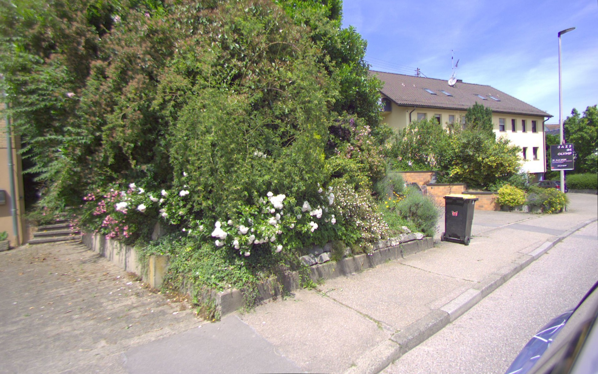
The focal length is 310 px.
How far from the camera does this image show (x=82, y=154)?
501cm

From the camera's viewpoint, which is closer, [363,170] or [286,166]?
[286,166]

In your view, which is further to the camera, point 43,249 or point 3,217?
point 3,217

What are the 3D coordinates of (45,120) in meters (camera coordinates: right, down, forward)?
(-4.91, -1.20, 6.07)

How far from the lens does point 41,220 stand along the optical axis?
867 cm

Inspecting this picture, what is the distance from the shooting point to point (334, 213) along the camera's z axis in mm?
4896

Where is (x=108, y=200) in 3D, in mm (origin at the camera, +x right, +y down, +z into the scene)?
(-2685, 236, 4455)

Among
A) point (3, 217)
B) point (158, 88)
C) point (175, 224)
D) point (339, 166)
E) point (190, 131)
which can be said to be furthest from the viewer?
point (3, 217)

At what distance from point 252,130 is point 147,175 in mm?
1731

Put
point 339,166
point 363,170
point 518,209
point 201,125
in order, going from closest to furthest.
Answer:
point 201,125 → point 339,166 → point 363,170 → point 518,209

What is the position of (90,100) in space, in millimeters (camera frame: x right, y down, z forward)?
(-2565, -1004, 3884)

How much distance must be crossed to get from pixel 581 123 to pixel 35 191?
43072mm

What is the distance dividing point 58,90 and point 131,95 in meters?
1.45

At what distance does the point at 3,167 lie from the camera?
825cm

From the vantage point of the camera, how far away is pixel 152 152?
4.38 meters

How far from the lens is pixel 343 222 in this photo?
490 cm

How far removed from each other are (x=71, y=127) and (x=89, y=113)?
2.63ft

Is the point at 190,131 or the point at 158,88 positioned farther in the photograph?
the point at 190,131

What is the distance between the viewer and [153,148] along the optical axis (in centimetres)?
425

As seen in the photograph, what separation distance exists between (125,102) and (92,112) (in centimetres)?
57

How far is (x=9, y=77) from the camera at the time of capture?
5.59m

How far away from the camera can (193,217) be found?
13.3ft

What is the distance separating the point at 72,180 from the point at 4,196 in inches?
176
